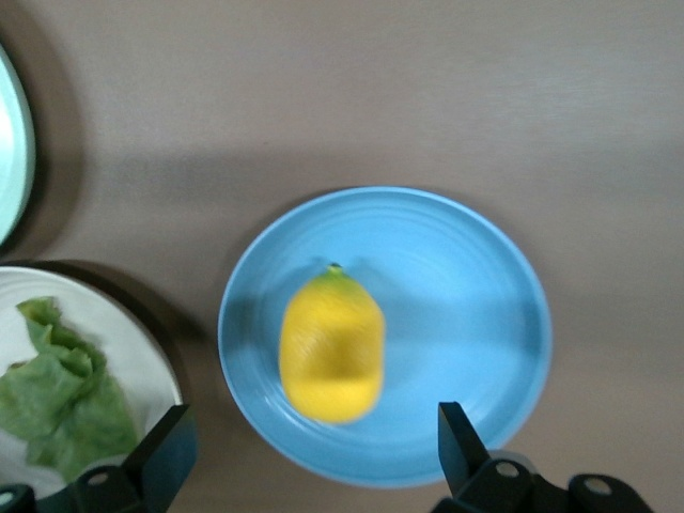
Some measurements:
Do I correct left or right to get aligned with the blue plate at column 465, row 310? Right
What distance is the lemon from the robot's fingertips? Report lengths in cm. 4.9 cm
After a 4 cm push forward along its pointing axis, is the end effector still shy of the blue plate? Yes
